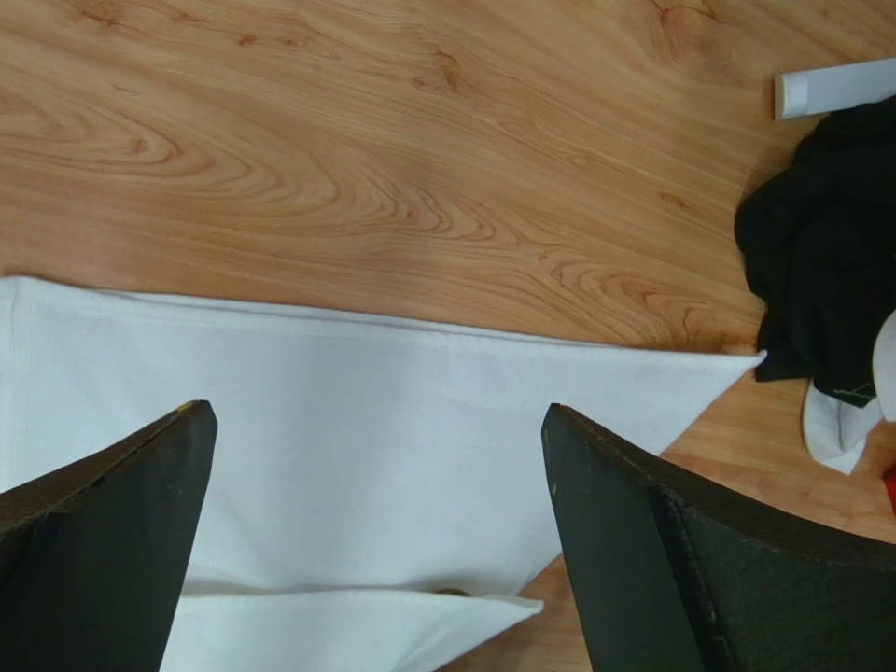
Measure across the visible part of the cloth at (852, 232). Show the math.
True size ≈ 21.3 cm
Endpoints: (852, 109), (852, 403)
Size in the image = 403 - 109 = 294 px
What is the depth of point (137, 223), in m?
0.31
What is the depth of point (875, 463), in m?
0.52
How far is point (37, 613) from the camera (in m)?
0.07
